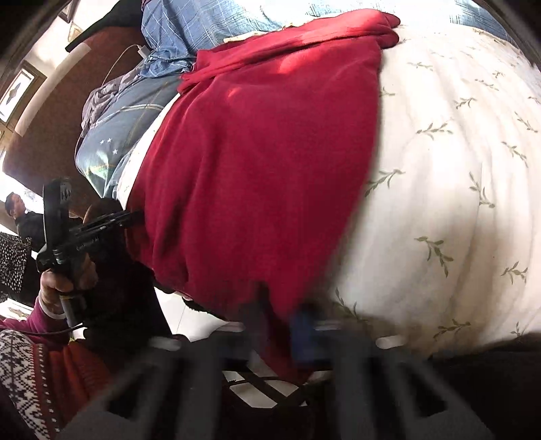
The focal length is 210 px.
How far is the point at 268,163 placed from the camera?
13.9cm

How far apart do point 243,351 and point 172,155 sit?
8.43 inches

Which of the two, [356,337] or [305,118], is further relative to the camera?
[305,118]

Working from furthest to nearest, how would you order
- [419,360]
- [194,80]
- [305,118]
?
[194,80] > [305,118] > [419,360]

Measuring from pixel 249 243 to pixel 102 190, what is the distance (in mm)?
527

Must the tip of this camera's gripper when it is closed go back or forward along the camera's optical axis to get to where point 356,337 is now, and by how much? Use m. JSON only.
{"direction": "back", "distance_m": 0.062}

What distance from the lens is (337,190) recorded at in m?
0.11

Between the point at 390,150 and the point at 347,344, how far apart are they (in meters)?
0.10

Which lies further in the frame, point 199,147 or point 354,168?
point 199,147

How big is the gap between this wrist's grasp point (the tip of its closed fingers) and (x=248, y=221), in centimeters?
4.7

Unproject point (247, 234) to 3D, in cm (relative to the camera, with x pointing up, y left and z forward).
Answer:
(-0.3, 1.7, 13.9)

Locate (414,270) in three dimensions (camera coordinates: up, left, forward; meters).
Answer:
(-0.019, -0.068, 0.083)

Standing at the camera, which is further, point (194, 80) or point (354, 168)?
point (194, 80)

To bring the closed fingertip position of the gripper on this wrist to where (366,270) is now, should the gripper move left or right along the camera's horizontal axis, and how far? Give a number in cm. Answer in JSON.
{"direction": "right", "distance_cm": 4.8}

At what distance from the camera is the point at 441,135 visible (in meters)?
0.08

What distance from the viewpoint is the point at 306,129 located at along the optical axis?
12.7 centimetres

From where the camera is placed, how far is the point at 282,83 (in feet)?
0.52

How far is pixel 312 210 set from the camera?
0.382 feet

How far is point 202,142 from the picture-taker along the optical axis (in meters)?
0.18

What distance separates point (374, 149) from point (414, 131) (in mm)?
30

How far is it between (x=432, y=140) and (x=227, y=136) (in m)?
0.16

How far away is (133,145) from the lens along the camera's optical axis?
425 mm

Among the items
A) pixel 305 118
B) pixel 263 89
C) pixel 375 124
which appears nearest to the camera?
pixel 375 124

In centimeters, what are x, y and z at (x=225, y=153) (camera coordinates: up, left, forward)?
(6.5, 4.0, 16.4)

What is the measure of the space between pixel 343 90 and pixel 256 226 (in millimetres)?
118

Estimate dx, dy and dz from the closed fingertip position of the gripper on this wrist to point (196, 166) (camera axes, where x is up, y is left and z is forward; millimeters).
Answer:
(96, 72, 48)

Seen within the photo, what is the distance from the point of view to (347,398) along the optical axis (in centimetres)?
4.3
